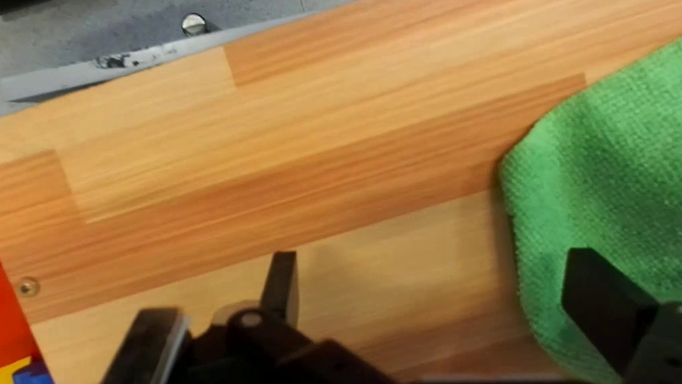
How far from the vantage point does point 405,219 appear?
0.604 feet

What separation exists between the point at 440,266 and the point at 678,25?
4.61 inches

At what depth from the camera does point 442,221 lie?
18.4 cm

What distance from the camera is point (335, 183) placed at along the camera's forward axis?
18.3 centimetres

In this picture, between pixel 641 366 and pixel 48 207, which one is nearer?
pixel 641 366

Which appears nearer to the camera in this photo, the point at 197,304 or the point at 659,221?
the point at 659,221

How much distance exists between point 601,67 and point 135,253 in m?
0.182

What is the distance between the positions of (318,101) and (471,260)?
0.271ft

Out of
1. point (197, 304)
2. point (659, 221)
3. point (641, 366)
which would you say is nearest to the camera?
point (641, 366)

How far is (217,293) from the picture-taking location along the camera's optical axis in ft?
0.626

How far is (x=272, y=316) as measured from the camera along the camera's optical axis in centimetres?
11.5

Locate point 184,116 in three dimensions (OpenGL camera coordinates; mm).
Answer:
(-56, 27, -180)

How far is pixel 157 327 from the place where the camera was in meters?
0.108

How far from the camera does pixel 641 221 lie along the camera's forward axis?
0.160 m

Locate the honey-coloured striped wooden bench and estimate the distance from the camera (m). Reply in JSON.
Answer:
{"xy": [296, 151], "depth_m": 0.181}

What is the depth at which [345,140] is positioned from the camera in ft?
0.589

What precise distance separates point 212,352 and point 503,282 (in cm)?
11.9

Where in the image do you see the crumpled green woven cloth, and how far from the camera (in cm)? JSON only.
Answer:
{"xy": [660, 138], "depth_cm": 15.5}

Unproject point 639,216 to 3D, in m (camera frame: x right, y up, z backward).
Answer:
(0.098, -0.008, -0.160)
